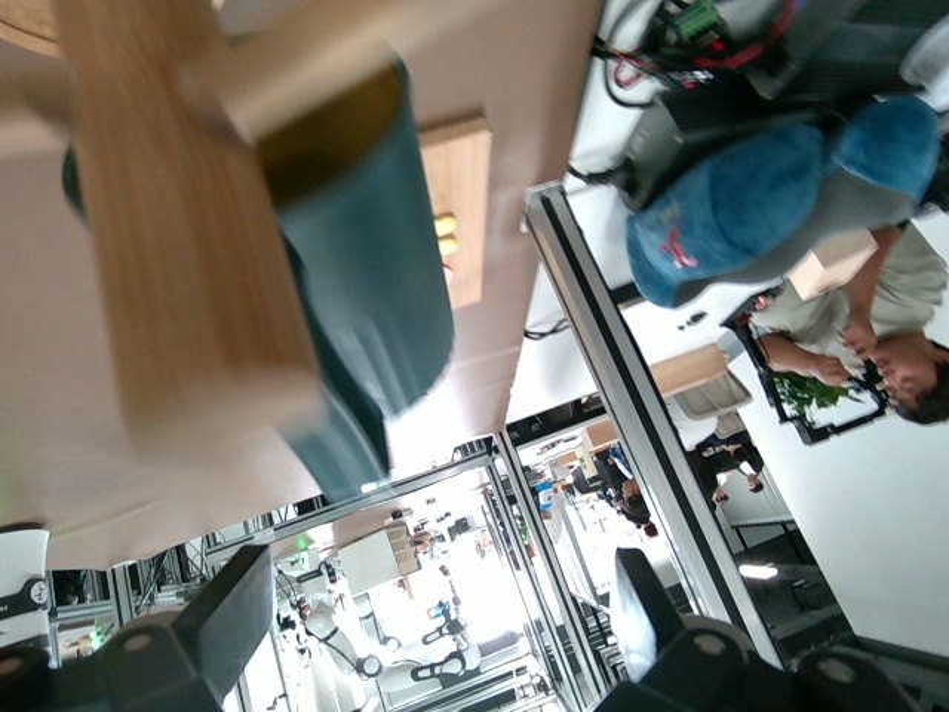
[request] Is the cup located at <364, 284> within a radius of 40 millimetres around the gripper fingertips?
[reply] No
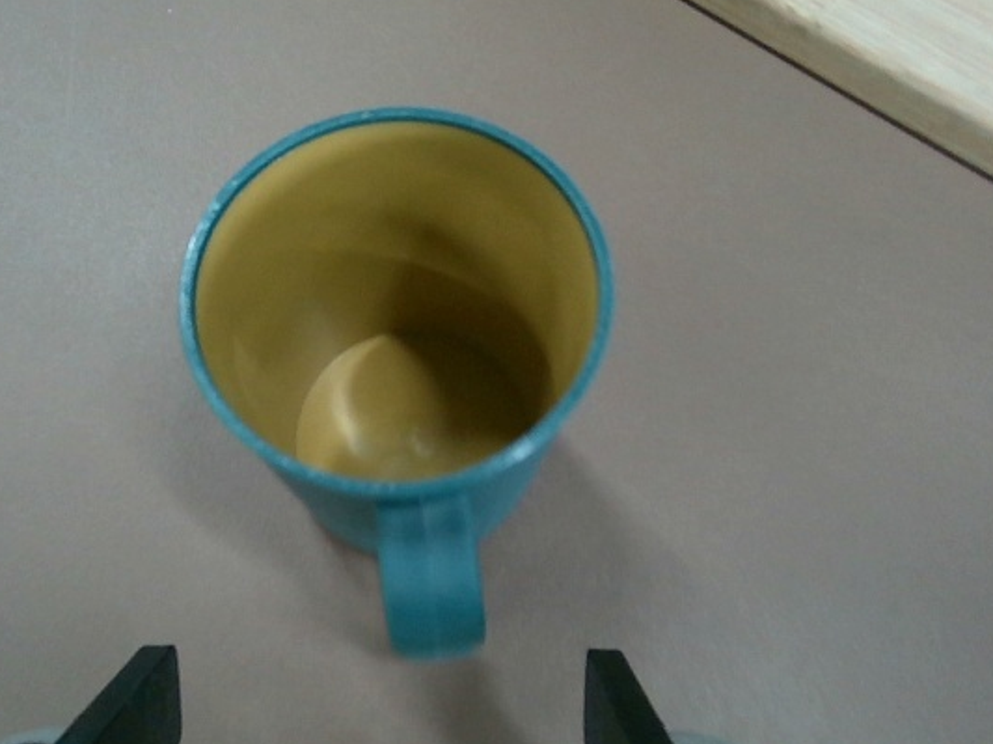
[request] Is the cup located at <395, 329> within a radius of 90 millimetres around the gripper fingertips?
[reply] No
